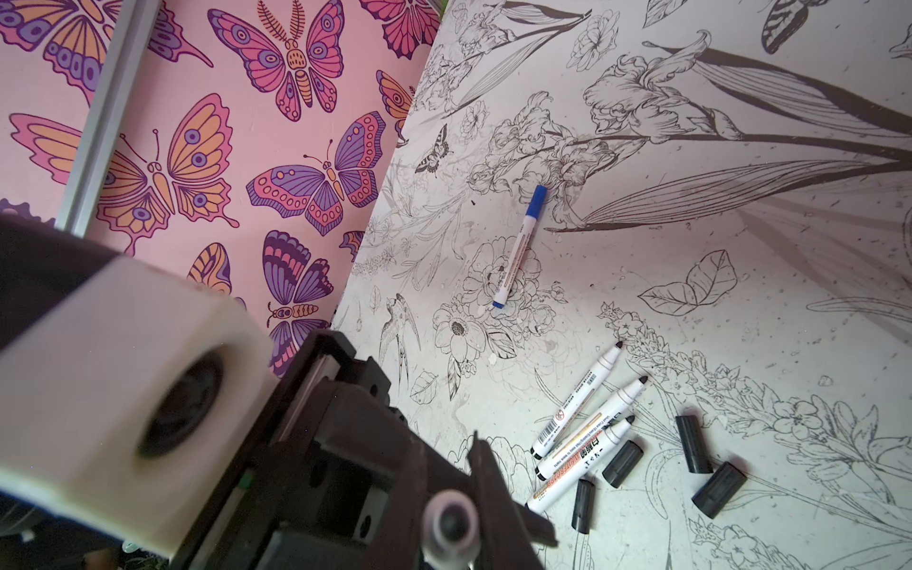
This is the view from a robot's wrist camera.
If a sensor reports each object's distance from the lens in meters, which reading would be higher, the blue cap near 536,204 or the black cap near 726,479?
=> the blue cap
If this photo were mirrored horizontally, would the blue cap near 536,204 appear to the left or right of the black cap near 726,479?
=> right
If the black cap near 726,479 rolls and bumps the blue cap near 536,204, does the blue cap near 536,204 get pushed left or right as the camera sees it?
=> left
Going to the longer pen near 622,398 and then back again, does the gripper move leftward first, in the camera's view?
=> no
